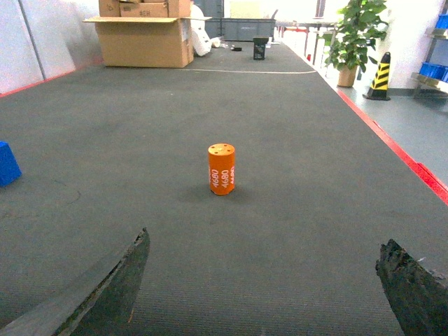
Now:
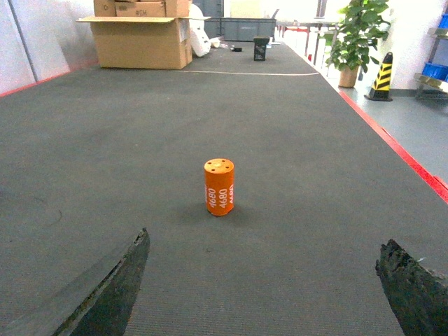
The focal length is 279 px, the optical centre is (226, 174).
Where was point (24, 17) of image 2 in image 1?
[33, 17]
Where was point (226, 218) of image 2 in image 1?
[227, 196]
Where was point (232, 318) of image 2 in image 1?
[234, 274]
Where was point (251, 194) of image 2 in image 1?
[250, 178]
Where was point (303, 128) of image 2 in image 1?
[299, 121]
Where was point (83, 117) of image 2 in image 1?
[92, 112]
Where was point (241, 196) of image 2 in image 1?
[241, 178]
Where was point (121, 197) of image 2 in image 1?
[132, 180]
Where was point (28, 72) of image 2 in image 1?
[36, 70]
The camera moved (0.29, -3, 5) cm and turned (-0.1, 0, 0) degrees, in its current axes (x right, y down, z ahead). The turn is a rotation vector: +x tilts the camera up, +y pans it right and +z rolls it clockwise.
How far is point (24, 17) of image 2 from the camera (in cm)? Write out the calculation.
Same point in image 1: (33, 17)
Lens distortion: small
Without the rotation = (33, 17) rotated by (0.1, 0, 0) degrees = (33, 16)
Disparity in x = 33 - 24 = 9 px, too small to triangulate
Depth by eye ≈ 117.3 cm
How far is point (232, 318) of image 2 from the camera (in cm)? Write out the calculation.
Same point in image 1: (234, 274)
Lens distortion: small
Without the rotation = (234, 274) rotated by (0.1, 0, 0) degrees = (234, 273)
Disparity in y = 273 - 318 = -45 px
Pixels from centre = 273 - 174 = 99 px
Depth = (focal length × move down - pixels from centre × move ahead) / disparity = (279 × (-3) - 99 × 5) / (-45) = (-837 - 495) / (-45) = -1332 / (-45) = 29.6 cm
